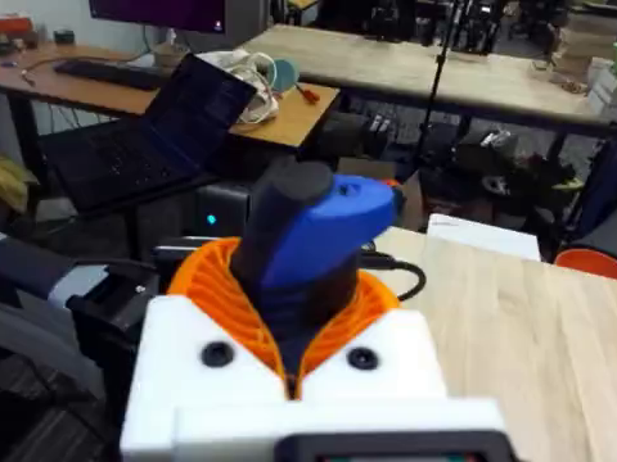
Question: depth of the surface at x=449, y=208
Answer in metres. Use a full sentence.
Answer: The depth of the surface at x=449, y=208 is 2.20 m.

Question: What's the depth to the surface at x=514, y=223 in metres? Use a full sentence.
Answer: Along the camera's viewing axis, the surface at x=514, y=223 is 2.21 m out.

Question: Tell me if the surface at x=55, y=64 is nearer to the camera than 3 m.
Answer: yes

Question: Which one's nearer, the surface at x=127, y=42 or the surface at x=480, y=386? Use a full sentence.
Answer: Of the surface at x=480, y=386 and the surface at x=127, y=42, the one nearer the lens is the surface at x=480, y=386.

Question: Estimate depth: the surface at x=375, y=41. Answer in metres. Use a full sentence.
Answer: Judging by eye, the surface at x=375, y=41 is 2.50 m from the camera.

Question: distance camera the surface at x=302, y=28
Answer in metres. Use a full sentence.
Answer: Measured from the camera, the surface at x=302, y=28 is 2.60 m away.

